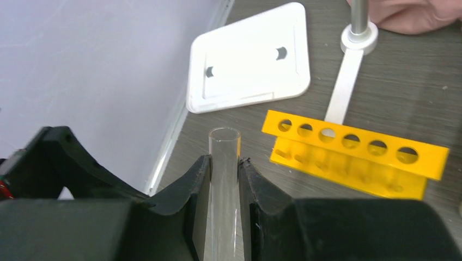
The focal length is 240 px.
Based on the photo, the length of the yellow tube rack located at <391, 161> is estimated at 9.3in.
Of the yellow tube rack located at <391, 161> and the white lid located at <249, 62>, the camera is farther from the white lid.
